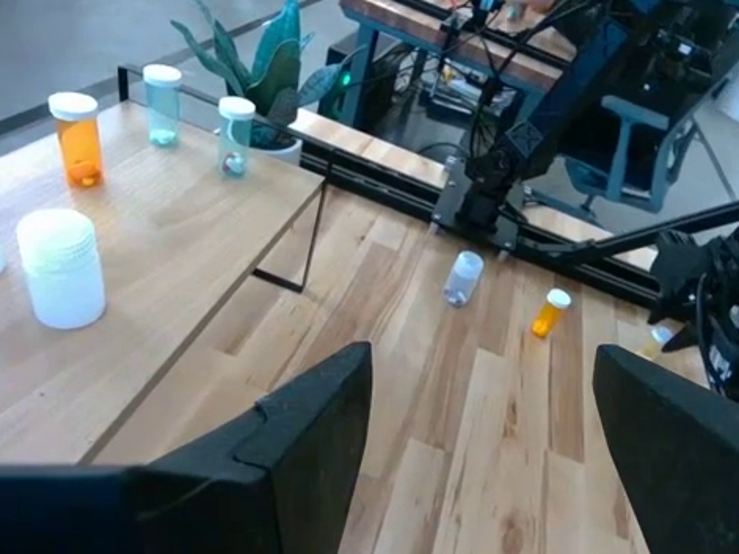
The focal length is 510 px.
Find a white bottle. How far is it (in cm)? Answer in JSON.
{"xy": [55, 231], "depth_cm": 25.5}
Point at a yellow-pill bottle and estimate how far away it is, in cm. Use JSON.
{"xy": [72, 105], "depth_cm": 33.5}
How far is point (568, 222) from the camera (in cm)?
85.1
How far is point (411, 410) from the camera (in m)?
0.495
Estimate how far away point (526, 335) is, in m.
0.630
